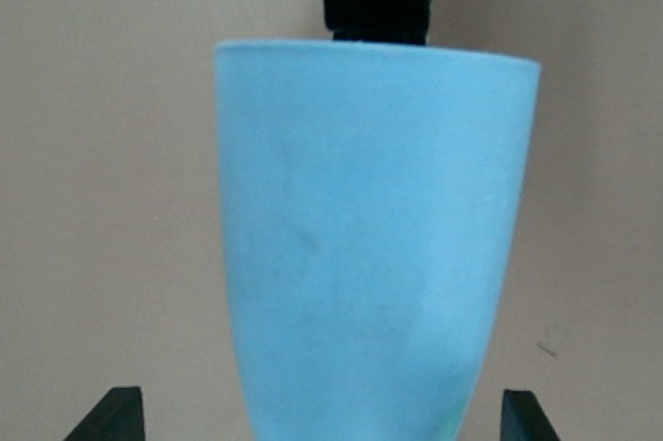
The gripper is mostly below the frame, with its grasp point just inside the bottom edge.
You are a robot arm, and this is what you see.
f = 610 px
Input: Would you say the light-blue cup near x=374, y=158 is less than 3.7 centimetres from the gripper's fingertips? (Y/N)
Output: N.
